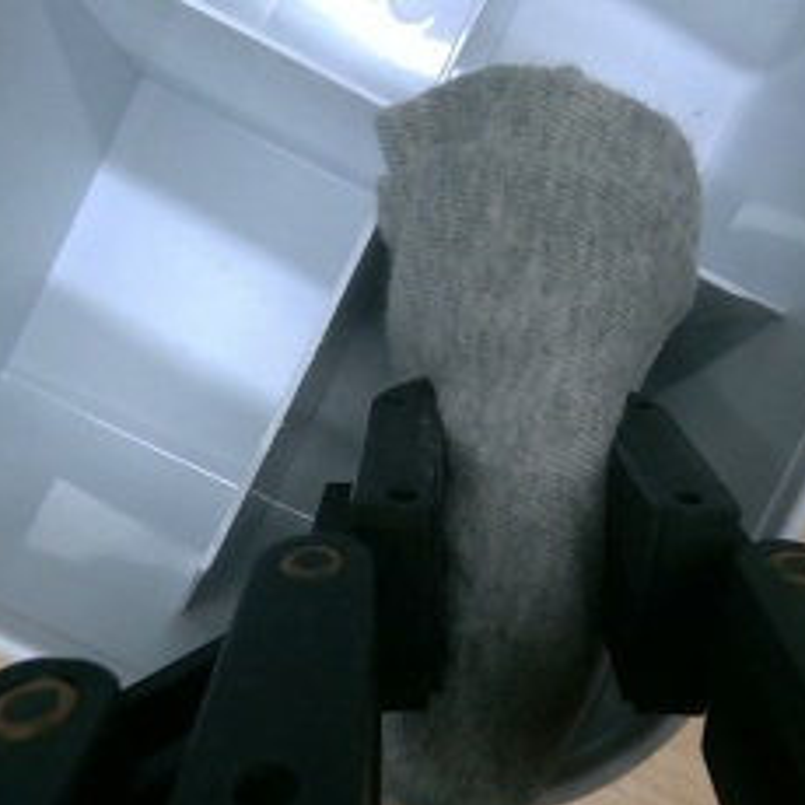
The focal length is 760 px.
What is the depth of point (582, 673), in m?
0.088
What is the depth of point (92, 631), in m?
0.091
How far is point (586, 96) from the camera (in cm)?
8.2
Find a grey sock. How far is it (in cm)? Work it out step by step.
Position in the image: (530, 330)
Endpoints: (539, 68), (539, 789)
Apparent size = 789 - 68 = 721 px
Real size: about 8.2 cm
Depth = focal length * real size / apparent size = 760 * 8.2 / 721 = 8.6 cm
